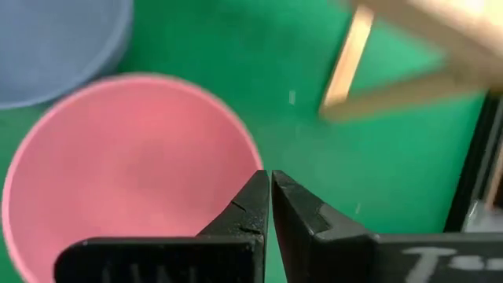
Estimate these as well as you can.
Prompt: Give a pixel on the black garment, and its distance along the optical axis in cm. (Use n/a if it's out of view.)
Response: n/a

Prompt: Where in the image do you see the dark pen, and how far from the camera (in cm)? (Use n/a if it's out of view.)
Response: n/a

